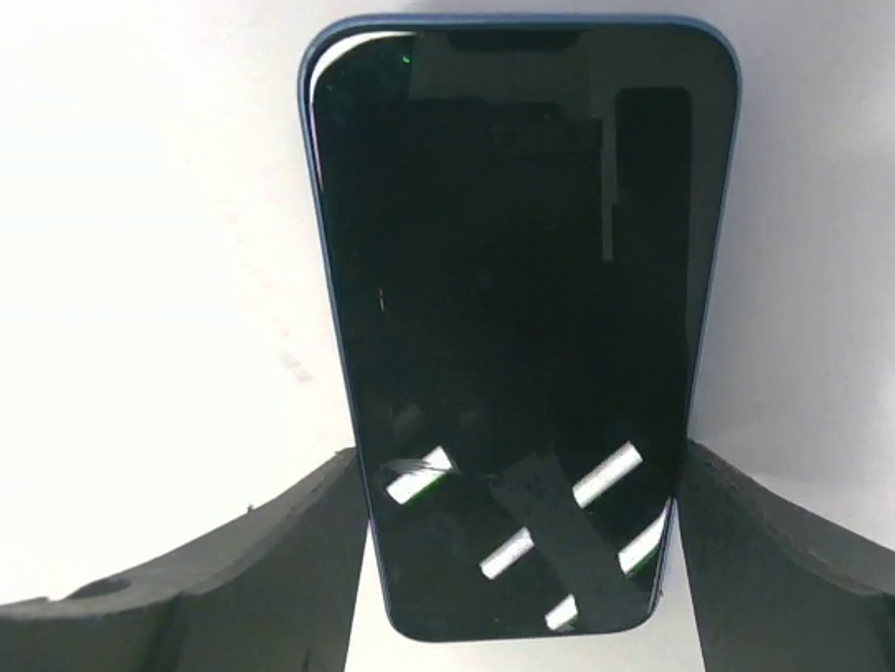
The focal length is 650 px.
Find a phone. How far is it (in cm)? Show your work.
Position in the image: (520, 293)
Endpoints: (336, 328), (702, 328)
Span in pixels = 702 - 336 = 366 px
Physical span ≈ 7.0 cm
Depth = focal length * physical span / span in pixels = 650 * 7.0 / 366 = 12.4 cm
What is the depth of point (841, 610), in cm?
6.5
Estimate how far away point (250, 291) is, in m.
0.179
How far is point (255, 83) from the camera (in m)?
0.148
